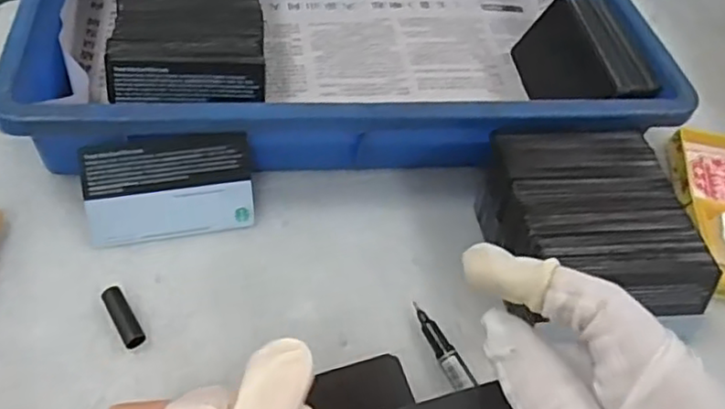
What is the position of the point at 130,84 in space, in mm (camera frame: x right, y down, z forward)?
(-128, -66, 332)

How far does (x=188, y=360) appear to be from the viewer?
29.6cm

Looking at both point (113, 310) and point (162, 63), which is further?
point (162, 63)

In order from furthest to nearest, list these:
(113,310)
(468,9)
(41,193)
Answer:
(468,9)
(41,193)
(113,310)

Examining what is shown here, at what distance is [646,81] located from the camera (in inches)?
14.65

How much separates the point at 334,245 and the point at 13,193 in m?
0.175

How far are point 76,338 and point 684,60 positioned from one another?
0.469m

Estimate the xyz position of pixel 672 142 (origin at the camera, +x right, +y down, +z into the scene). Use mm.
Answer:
(193, -40, 415)

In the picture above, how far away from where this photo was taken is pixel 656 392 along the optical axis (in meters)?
0.199

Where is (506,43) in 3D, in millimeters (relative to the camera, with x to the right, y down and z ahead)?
(100, -114, 446)

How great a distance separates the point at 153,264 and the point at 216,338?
52mm

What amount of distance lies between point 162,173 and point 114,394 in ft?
0.355

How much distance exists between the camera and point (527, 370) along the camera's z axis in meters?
0.216

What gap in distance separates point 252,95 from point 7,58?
0.424 feet

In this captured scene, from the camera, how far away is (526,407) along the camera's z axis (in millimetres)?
215

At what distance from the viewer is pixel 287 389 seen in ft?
0.633

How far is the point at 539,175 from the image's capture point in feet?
1.082

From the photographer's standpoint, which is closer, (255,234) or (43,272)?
(43,272)

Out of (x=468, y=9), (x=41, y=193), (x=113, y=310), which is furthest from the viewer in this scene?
(x=468, y=9)

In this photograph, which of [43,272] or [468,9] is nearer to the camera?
[43,272]

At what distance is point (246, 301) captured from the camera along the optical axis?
0.319m

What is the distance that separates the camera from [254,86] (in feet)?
1.140

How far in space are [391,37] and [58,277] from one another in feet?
0.874
